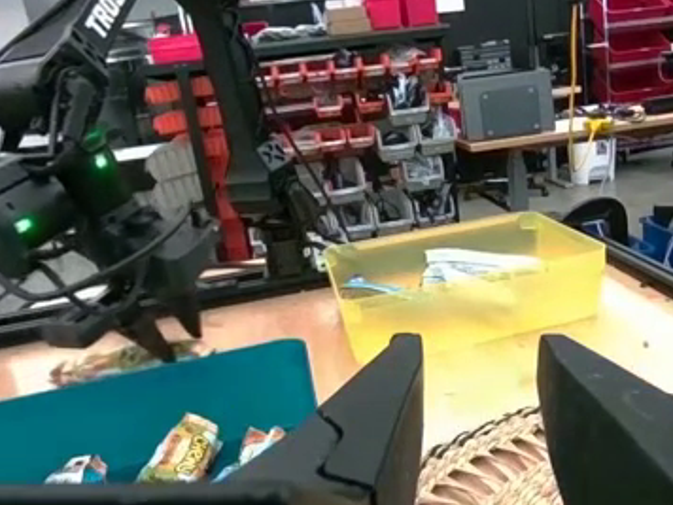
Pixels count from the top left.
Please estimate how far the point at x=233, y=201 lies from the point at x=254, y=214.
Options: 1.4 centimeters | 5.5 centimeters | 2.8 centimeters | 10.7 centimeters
2.8 centimeters
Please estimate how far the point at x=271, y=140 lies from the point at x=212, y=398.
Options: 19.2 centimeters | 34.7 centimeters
34.7 centimeters
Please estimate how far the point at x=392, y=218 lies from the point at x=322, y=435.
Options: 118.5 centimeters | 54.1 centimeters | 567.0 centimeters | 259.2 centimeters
259.2 centimeters
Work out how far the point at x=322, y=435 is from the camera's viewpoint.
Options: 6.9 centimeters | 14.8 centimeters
6.9 centimeters
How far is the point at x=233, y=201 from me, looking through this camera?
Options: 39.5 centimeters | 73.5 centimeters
73.5 centimeters
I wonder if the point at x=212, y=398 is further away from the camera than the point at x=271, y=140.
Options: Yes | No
No
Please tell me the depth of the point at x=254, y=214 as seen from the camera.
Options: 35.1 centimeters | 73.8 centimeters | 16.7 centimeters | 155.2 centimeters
73.8 centimeters
